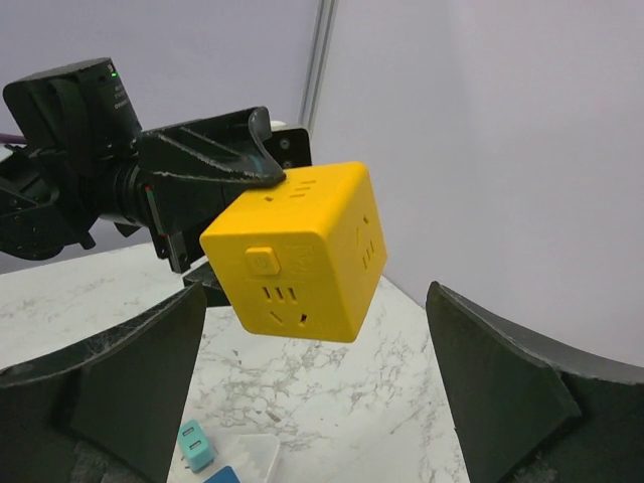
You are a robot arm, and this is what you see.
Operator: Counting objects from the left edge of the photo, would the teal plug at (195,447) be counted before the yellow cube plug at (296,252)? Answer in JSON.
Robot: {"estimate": "yes"}
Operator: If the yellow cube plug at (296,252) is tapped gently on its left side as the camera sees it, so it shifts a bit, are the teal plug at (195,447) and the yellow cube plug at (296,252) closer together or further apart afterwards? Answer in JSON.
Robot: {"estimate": "further apart"}
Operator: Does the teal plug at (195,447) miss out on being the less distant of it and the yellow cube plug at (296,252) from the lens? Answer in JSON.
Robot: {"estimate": "yes"}
